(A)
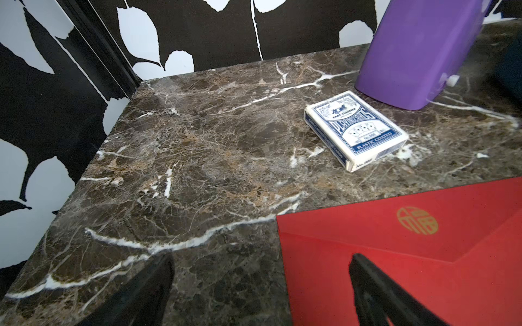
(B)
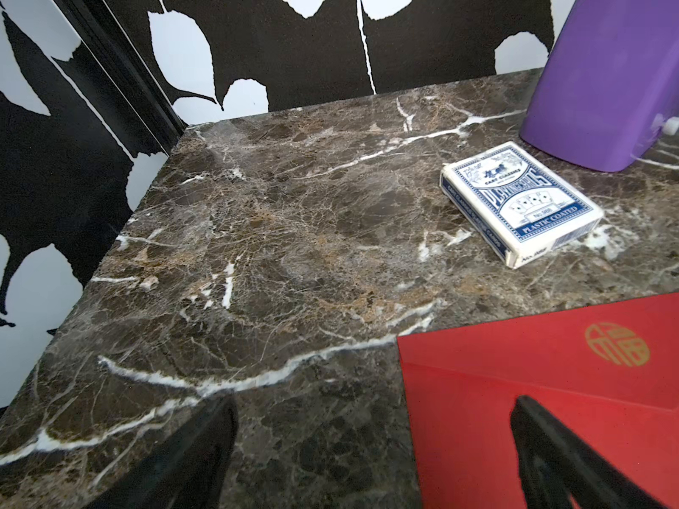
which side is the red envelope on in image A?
right
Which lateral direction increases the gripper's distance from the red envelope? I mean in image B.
left
